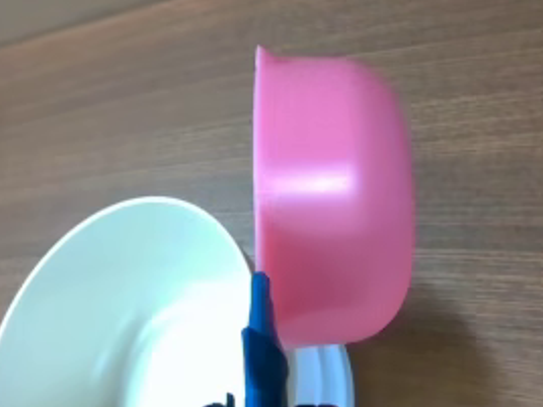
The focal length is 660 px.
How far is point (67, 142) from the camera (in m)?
0.57
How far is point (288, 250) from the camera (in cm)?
12.8
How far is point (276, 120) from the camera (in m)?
0.13
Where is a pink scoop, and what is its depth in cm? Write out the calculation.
Location: (333, 219)
Endpoints: (254, 198), (414, 198)
Apparent size = 414 - 254 = 160 px
Actual size: about 3.2 cm
Depth = focal length * actual size / apparent size = 660 * 3.2 / 160 = 13.2 cm
